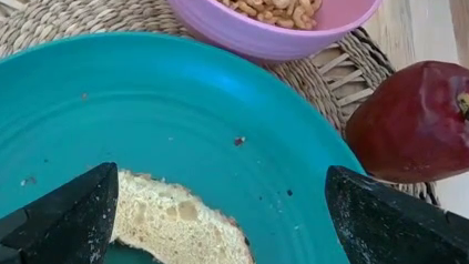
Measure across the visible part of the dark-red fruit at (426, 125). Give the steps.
True span ≈ 6.2 cm
Opposite edges: (390, 77), (462, 173)
Span in pixels = √((462 − 390)² + (173 − 77)²) = 120 px
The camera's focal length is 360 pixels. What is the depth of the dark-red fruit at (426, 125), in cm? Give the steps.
Depth = focal length × true span ÷ span in pixels = 360 × 6.2 ÷ 120 = 18.6 cm
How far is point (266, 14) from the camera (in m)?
0.249
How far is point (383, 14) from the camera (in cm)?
32.5
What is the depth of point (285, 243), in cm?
19.9
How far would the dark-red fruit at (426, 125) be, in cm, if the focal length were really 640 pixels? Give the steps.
Depth = focal length × true span ÷ span in pixels = 640 × 6.2 ÷ 120 = 33.1 cm
